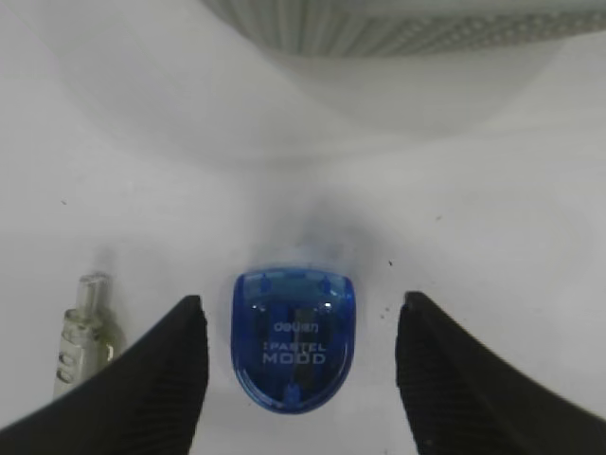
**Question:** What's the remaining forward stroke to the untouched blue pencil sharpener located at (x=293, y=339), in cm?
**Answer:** 0.7

